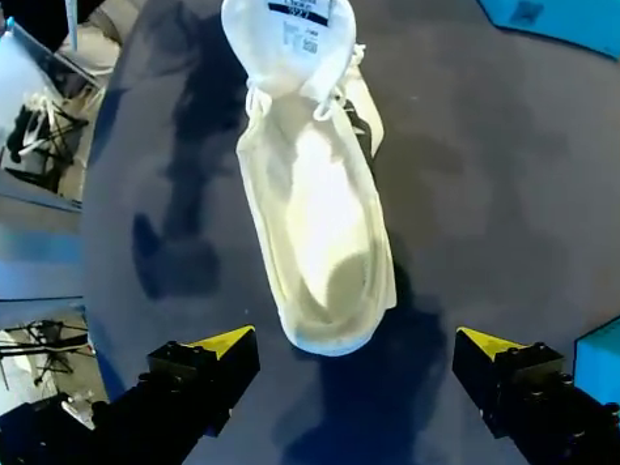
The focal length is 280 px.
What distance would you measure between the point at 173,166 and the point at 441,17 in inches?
14.94

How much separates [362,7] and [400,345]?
15.73 inches

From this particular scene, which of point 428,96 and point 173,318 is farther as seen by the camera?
point 173,318

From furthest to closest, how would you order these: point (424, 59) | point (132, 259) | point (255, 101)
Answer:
point (132, 259) > point (424, 59) > point (255, 101)

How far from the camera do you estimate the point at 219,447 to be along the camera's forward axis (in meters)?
0.246

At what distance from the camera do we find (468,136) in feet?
0.735

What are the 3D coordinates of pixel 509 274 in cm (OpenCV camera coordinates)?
(18.1, 4.0, 20.3)

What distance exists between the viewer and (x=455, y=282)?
0.703 ft

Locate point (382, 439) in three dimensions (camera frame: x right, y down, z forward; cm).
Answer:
(6.2, 20.8, 21.1)

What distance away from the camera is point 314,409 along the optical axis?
0.229 m

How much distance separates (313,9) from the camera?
0.103 m

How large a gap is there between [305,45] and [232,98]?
0.176m

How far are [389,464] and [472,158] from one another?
0.329m

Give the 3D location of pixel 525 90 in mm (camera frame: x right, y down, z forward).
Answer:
(238, -168, 212)

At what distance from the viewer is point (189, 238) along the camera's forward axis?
0.898 feet

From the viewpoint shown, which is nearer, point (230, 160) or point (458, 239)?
point (458, 239)

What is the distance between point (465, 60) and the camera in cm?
23.2

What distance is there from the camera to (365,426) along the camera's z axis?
216 mm

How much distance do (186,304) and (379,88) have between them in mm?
302

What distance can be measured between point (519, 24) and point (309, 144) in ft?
1.107

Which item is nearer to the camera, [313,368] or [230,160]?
[313,368]

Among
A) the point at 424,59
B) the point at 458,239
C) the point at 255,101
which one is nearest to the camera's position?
the point at 255,101

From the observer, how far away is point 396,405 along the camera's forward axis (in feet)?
0.698
